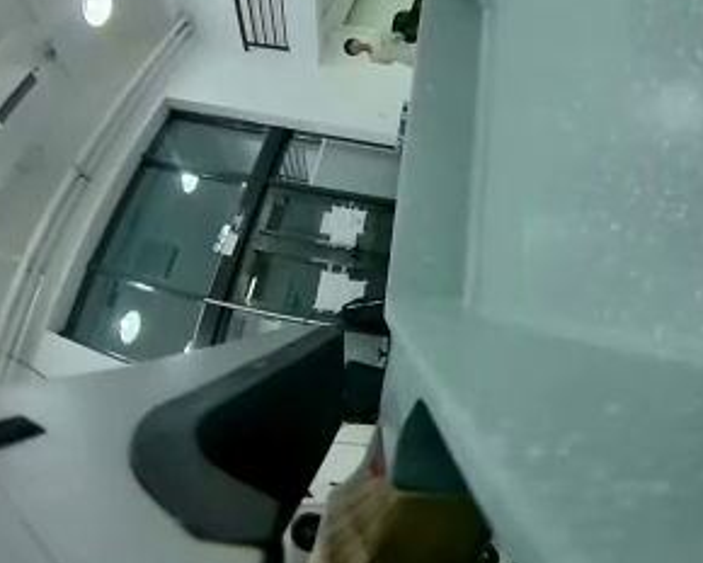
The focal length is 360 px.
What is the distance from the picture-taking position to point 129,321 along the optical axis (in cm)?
482.0

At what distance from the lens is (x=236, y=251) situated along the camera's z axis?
16.095 ft

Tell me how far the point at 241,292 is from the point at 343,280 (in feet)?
4.276

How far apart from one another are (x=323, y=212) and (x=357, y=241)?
0.637 metres

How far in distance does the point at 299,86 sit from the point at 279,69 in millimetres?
524

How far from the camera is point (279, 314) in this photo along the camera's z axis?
4783 millimetres

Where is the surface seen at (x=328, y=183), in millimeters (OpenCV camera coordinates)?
(-361, -1389, 5236)

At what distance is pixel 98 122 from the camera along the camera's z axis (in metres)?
4.698

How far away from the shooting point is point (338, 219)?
5.062 meters

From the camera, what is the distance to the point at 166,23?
199.87 inches

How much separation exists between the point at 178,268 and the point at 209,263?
1.450 feet

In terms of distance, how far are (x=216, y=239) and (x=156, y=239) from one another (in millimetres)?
897

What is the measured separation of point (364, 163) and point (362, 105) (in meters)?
0.912

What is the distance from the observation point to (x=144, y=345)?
475.4 cm

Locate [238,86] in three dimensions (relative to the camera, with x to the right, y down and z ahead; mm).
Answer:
(-1915, -2933, 5248)

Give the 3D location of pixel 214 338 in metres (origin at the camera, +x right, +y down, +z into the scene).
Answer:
(-1.672, 0.738, 4.715)

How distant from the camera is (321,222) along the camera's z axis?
5062mm

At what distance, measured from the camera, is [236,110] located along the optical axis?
5180mm
